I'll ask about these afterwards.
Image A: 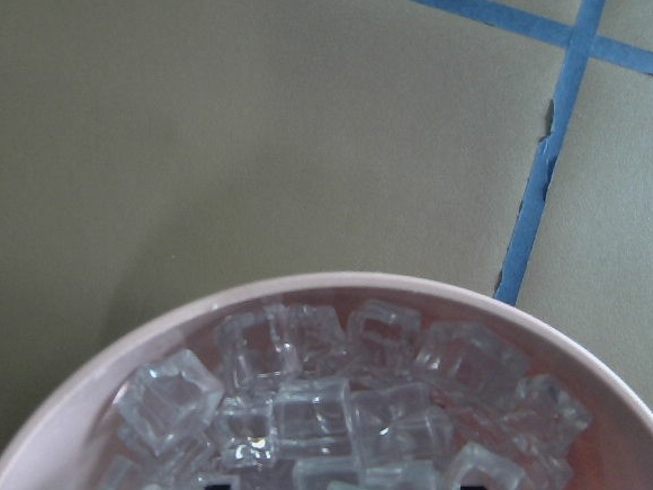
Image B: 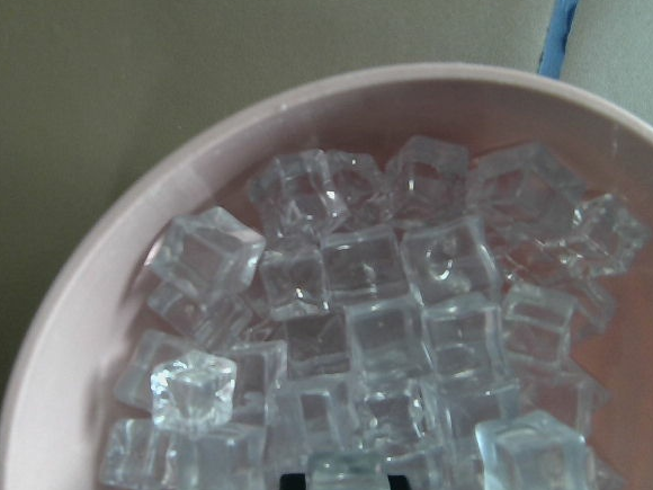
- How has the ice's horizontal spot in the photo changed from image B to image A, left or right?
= right
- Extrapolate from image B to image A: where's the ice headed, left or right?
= right
